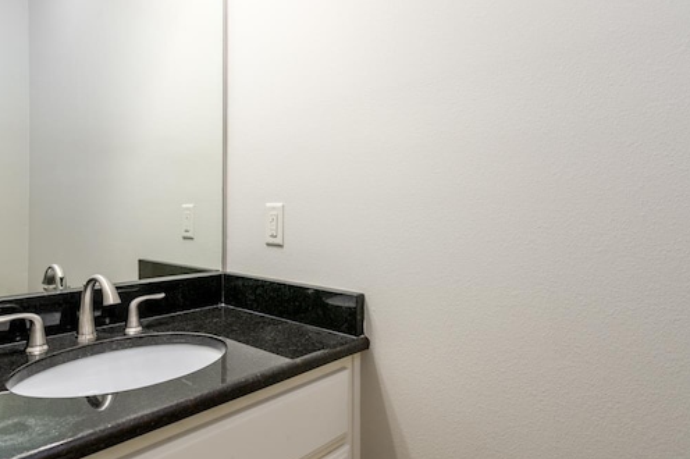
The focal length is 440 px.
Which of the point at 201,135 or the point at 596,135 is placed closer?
the point at 596,135

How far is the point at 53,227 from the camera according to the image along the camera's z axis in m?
1.10

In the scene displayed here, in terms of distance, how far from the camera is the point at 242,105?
1310mm

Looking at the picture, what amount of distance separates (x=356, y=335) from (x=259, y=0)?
98 centimetres

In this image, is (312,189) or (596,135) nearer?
(596,135)

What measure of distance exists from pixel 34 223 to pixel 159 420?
2.27 ft

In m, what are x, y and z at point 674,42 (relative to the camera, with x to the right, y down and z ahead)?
(0.50, -0.28, 0.65)

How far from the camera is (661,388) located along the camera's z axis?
2.24ft

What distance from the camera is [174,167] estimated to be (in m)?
1.41

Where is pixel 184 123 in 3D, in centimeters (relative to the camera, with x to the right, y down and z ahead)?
(-53, -35, 141)

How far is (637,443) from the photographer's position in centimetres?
71

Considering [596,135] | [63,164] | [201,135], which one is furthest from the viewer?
[201,135]

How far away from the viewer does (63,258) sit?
111 cm

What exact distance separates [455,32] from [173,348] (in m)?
0.96

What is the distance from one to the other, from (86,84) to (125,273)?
0.54 m

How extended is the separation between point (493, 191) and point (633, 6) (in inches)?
14.4

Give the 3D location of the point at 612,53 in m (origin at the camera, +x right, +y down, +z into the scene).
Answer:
(0.44, -0.29, 0.70)

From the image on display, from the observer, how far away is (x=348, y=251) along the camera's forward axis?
1069mm

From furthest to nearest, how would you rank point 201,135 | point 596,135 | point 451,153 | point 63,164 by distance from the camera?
point 201,135, point 63,164, point 451,153, point 596,135

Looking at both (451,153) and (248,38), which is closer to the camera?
(451,153)

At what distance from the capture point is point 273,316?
4.01ft

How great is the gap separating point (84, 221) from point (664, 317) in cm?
130

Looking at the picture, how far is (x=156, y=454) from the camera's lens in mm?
675
